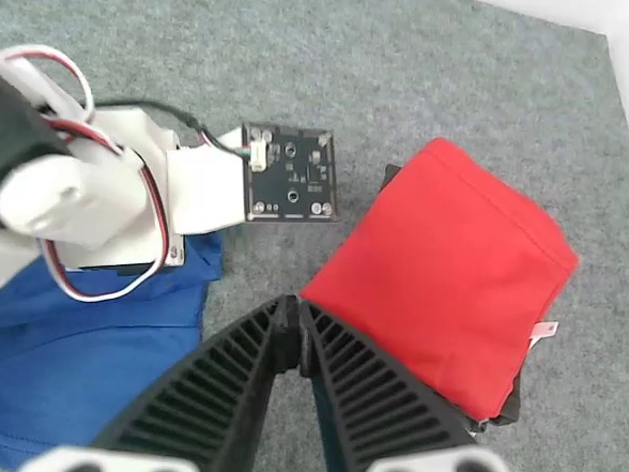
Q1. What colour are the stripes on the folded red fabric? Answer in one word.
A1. Unstriped

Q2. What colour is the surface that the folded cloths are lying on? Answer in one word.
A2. Grey

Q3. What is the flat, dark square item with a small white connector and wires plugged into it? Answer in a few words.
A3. A circuit board

Q4. the depth at the folded red shirt at (450,264) (centimeters)?
A4. 32.8

